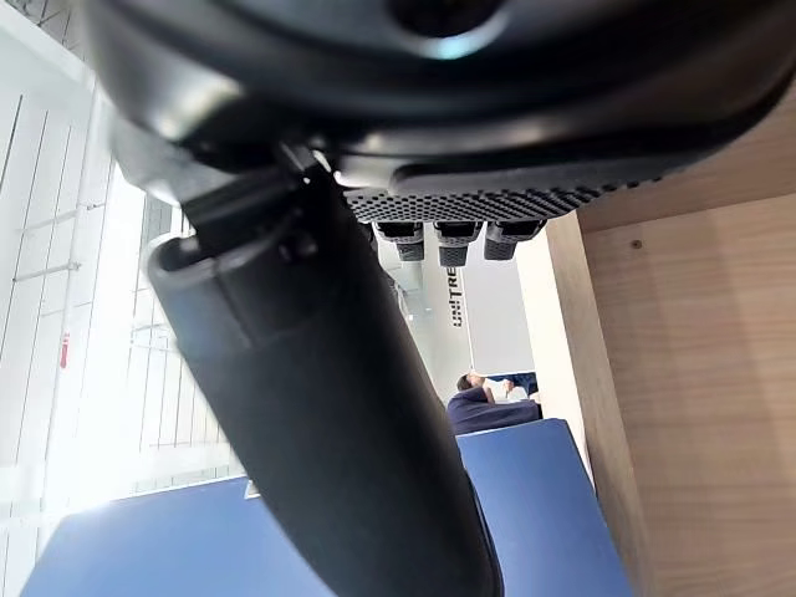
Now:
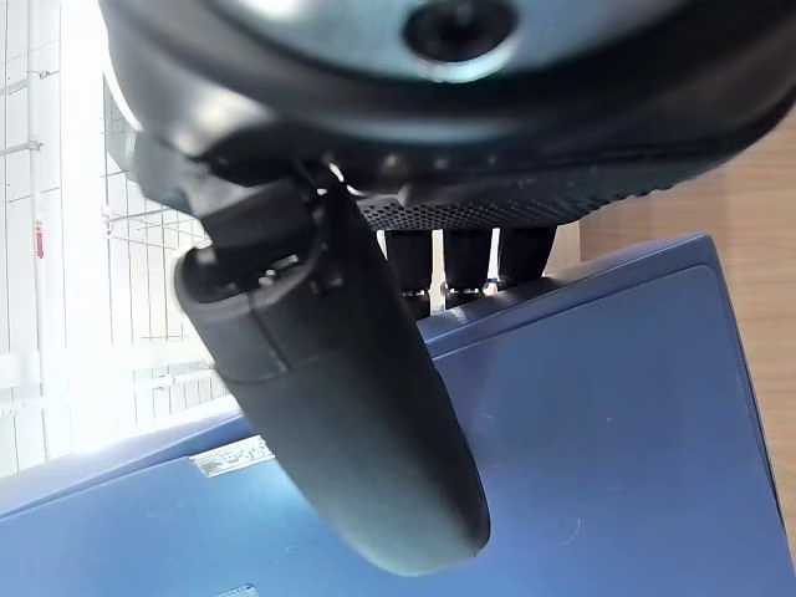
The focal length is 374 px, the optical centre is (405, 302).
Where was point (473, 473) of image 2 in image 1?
on the gripper
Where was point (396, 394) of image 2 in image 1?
on the gripper
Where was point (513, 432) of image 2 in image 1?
out of view
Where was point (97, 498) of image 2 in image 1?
out of view
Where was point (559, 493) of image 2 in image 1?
out of view
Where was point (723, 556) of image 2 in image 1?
out of view
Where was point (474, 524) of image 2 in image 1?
on the gripper
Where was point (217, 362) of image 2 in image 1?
on the gripper
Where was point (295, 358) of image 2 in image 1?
on the gripper
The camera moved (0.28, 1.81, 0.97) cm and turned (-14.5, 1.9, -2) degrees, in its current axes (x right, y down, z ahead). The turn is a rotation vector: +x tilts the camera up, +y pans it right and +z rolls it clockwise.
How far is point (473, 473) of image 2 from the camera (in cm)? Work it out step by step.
In image 1: it moves with the camera, so can't triangulate
Estimated depth ≈ 8.8 cm
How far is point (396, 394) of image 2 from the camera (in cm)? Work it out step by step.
In image 1: it moves with the camera, so can't triangulate
Estimated depth ≈ 6.9 cm
